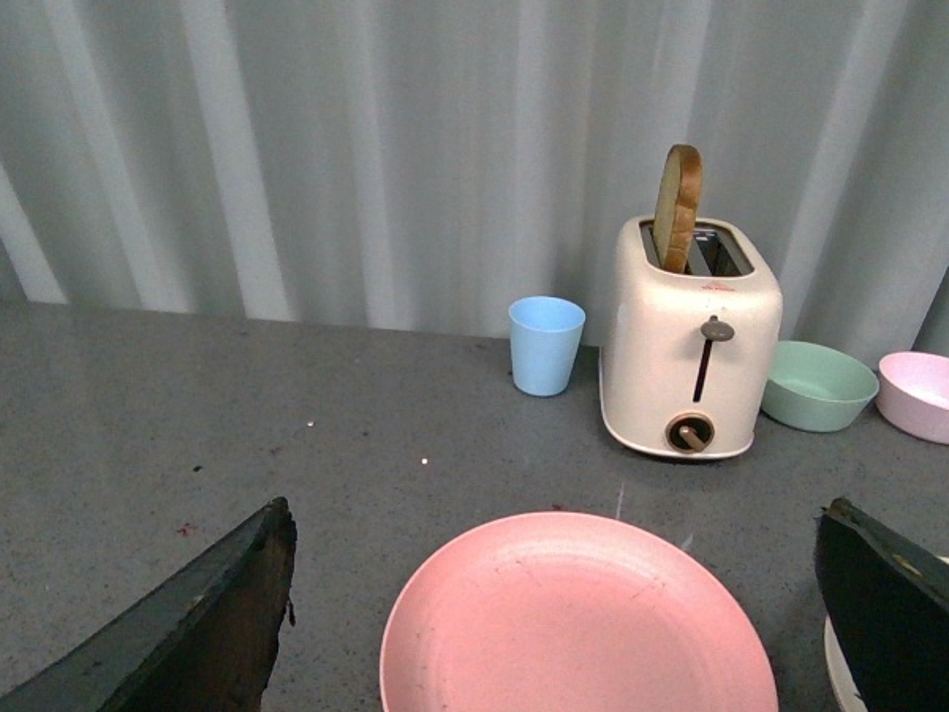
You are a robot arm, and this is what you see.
* **fingertip-to-pink plate near column 579, row 641 distance:** 35 cm
